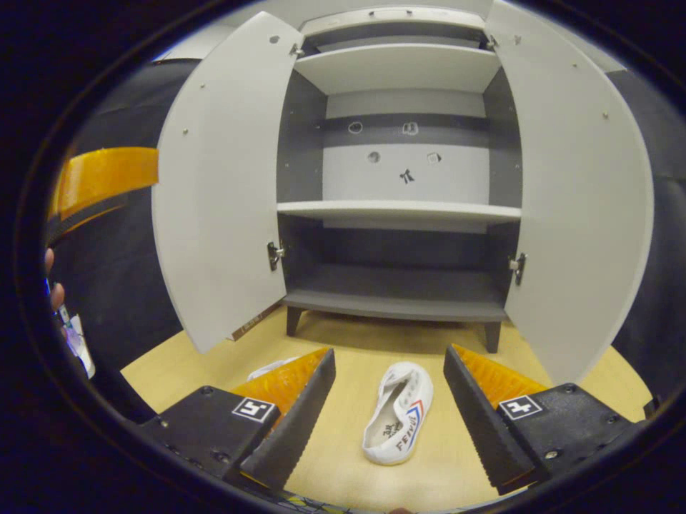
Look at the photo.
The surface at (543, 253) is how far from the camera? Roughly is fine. It's about 9 in away.
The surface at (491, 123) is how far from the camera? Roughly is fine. It's about 16 in away.
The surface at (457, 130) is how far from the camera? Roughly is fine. It's about 19 in away.
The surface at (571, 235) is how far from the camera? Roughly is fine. It's about 6 in away.
